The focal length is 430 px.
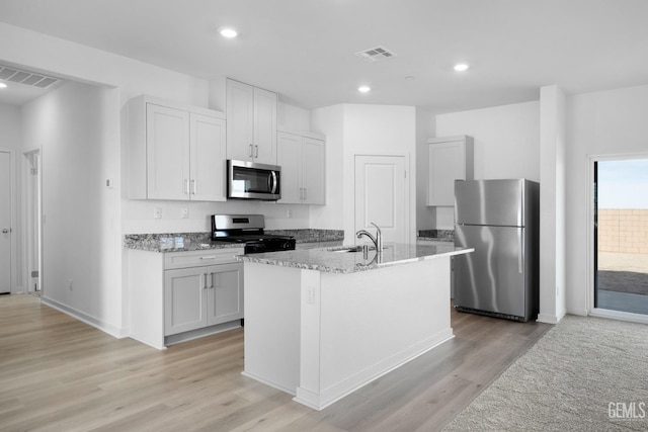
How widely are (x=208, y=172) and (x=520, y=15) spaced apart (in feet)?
9.97

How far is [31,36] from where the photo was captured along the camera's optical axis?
3326 millimetres

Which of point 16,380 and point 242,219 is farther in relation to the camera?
point 242,219

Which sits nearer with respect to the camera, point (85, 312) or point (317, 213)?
point (85, 312)

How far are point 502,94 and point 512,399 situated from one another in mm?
3603

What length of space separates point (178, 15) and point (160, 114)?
44.4 inches

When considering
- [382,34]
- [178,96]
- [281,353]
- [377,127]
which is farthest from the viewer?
[377,127]

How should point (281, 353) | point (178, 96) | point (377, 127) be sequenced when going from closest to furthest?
point (281, 353) < point (178, 96) < point (377, 127)

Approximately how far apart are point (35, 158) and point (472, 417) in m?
6.36

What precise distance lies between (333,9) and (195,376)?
275 cm

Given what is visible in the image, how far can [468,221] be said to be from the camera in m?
5.01

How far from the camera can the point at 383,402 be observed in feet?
8.71

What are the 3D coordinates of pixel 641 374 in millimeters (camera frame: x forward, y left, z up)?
(3154, -2337, -1171)

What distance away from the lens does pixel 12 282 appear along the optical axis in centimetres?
600

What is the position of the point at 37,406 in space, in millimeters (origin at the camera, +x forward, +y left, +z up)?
(2588, 1728, -1150)

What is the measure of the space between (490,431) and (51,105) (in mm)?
5742

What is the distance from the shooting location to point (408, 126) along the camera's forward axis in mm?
5629

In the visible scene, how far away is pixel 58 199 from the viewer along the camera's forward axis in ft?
16.6

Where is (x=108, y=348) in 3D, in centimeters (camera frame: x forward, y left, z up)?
(366, 184, -113)

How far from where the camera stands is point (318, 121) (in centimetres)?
584

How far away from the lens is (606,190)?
4977mm

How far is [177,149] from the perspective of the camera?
4066 millimetres

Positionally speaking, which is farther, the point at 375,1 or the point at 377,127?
the point at 377,127
